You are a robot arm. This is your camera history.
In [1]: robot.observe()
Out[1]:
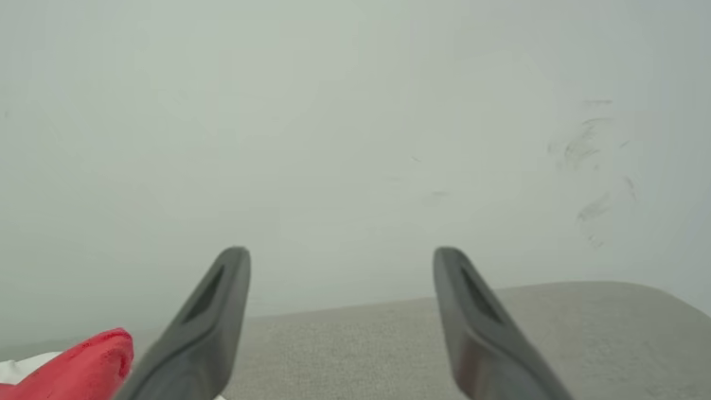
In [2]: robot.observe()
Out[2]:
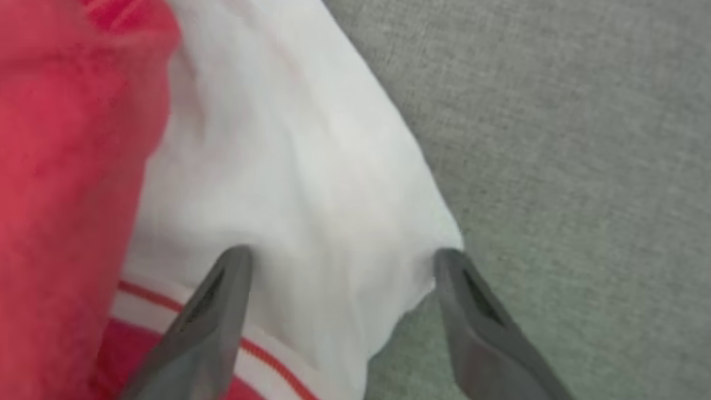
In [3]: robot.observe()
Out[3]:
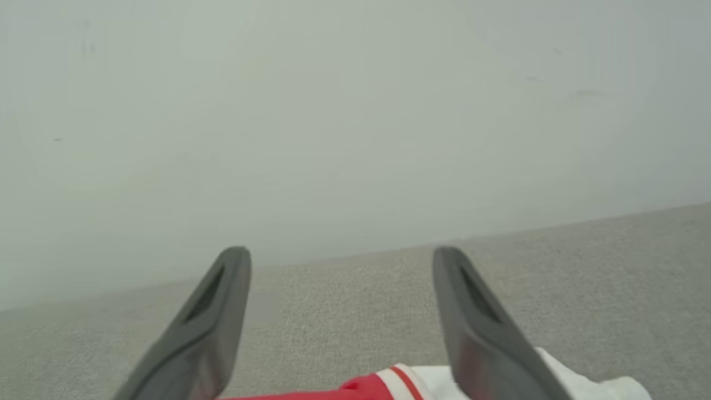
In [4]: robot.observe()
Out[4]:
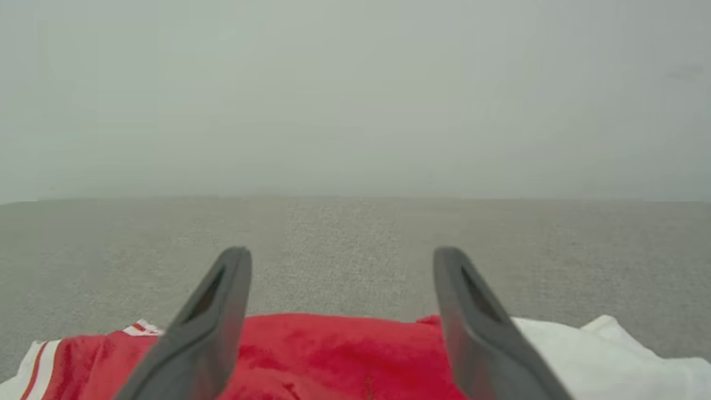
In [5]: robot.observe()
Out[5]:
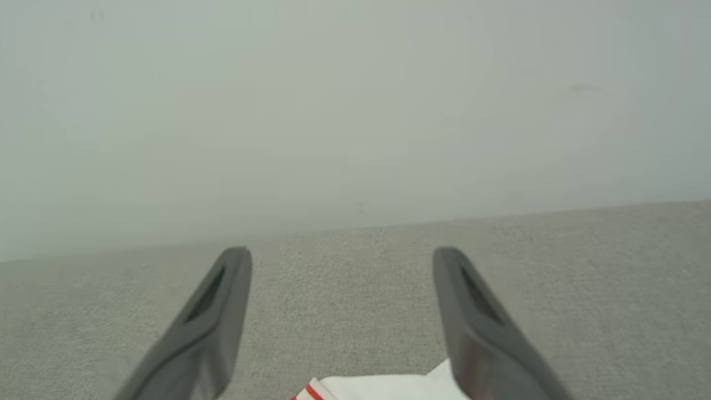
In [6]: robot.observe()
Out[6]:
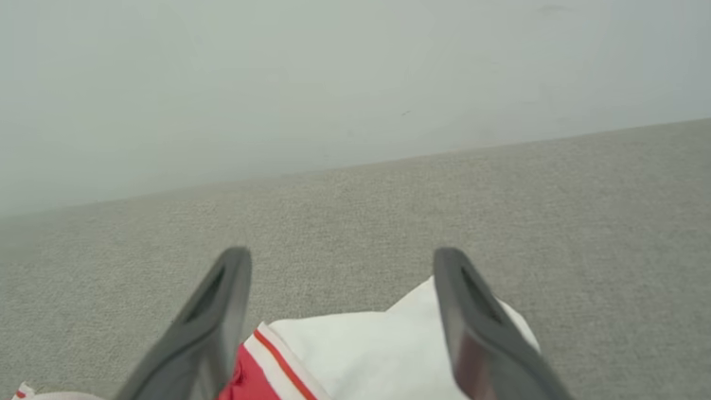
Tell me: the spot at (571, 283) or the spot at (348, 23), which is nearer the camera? The spot at (571, 283)
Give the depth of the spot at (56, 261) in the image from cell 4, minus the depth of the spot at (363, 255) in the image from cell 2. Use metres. 0.315 m
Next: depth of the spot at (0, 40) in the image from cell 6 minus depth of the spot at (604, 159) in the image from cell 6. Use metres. 0.203 m
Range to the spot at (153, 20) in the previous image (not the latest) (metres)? 0.565 m
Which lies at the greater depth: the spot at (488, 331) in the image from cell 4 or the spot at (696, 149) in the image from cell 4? The spot at (696, 149) in the image from cell 4
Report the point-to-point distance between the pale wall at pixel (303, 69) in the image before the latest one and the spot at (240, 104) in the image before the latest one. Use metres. 0.096 m
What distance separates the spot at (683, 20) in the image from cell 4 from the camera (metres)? 0.471 m
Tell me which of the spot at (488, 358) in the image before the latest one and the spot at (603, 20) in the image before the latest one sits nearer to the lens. The spot at (488, 358) in the image before the latest one
